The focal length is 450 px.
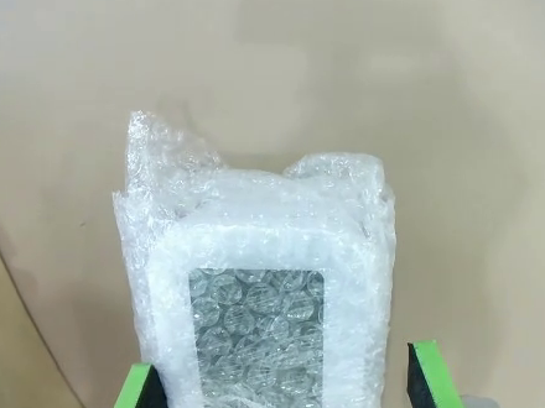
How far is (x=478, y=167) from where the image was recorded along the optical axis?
16.9 cm

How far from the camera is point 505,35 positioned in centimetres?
15.6

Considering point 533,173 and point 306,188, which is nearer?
point 306,188

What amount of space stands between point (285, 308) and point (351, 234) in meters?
0.029

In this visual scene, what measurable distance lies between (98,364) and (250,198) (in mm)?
139

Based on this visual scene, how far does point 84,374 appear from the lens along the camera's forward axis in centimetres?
21.2

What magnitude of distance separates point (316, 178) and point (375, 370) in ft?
0.214

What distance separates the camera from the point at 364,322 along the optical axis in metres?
0.129

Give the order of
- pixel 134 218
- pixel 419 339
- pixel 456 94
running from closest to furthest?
pixel 134 218 < pixel 456 94 < pixel 419 339

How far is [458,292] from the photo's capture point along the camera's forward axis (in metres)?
0.181

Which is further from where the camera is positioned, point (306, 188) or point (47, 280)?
point (47, 280)

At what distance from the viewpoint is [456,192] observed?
0.564 ft

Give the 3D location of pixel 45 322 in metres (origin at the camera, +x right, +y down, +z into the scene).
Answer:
(-0.118, 0.059, 0.207)

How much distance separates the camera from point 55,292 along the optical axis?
20.3cm

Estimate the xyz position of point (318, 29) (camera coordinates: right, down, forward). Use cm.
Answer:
(1.8, -6.8, 16.5)

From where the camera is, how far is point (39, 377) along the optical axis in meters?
0.192

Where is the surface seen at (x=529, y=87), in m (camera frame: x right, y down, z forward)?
(0.104, -0.049, 0.159)

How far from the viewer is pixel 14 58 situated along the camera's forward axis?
7.11 inches

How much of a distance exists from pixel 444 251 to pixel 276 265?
0.086 meters

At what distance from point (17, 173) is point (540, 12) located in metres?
0.243

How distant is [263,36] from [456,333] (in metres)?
0.151

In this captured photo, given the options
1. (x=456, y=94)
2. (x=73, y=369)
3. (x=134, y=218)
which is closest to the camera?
(x=134, y=218)

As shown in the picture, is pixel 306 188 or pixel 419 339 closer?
pixel 306 188
